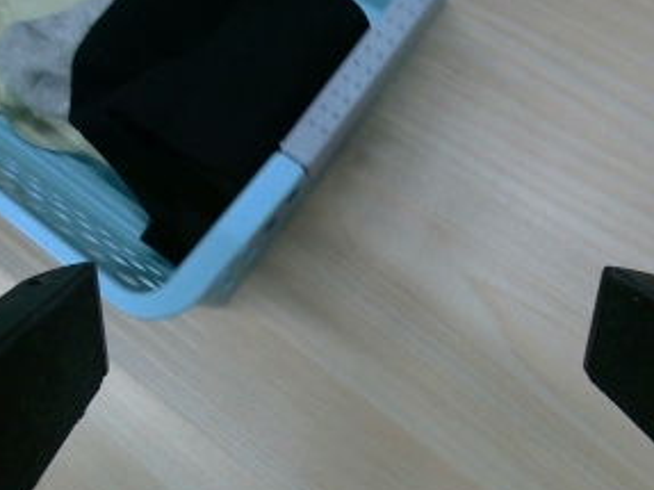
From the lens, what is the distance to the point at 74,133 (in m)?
0.235

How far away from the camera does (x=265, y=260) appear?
0.746 feet

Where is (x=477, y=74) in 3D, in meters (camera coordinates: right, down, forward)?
(0.072, -0.082, 0.243)

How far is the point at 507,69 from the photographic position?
0.243m

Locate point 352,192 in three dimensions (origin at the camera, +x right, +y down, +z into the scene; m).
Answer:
(0.011, -0.024, 0.233)

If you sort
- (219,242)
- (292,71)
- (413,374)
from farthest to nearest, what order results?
(413,374) > (292,71) > (219,242)

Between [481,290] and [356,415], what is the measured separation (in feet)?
0.252

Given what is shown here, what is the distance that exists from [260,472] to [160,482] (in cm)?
4.4

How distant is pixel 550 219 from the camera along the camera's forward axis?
226mm

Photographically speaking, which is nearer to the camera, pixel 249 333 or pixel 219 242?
pixel 219 242

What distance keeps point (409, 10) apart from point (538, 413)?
16.5 cm

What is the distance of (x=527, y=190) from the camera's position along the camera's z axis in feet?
0.752

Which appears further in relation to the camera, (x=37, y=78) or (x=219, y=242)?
(x=37, y=78)

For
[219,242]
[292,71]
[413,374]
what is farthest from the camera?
[413,374]

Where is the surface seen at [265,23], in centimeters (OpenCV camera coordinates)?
(-2.5, -8.8, 19.6)

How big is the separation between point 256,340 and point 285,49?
0.406 feet

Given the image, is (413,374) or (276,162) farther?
(413,374)

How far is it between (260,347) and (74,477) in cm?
10.1

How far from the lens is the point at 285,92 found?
0.194m

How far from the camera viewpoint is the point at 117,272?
15.5 centimetres

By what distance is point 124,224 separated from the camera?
9.14 inches

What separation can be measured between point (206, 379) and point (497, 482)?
0.129 metres

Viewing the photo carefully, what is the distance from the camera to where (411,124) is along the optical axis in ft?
0.783
